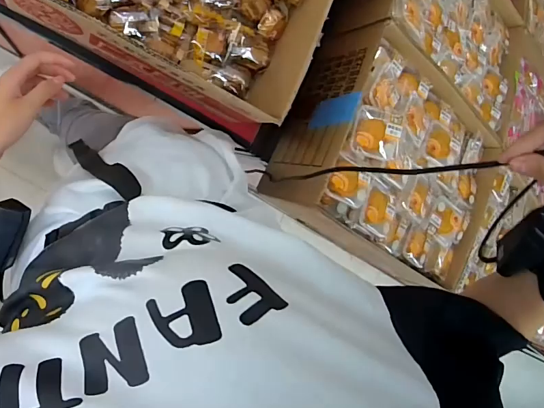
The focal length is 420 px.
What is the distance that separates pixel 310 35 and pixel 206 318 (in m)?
0.44

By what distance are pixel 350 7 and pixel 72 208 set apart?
56.3cm

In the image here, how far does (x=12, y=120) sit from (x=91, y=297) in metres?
0.20

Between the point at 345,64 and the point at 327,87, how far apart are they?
45 millimetres

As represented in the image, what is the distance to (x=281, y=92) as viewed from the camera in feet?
1.75

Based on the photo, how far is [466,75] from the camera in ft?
2.27

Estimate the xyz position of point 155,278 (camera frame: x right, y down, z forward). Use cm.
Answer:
(-5.8, 3.9, 20.9)

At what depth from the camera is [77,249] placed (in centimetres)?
27.9

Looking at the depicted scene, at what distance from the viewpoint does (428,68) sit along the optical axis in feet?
2.04

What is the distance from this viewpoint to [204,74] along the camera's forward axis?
0.59m

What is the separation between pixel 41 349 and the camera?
19.4cm

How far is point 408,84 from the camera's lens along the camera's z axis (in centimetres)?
62.1

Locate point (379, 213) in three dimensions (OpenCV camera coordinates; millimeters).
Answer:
(157, 17, 591)

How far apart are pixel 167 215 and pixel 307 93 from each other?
17.46 inches

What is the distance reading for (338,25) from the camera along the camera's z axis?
68.2cm

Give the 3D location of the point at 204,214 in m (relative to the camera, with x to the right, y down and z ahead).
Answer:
(-0.047, 0.007, 0.290)

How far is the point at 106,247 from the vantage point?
0.27m
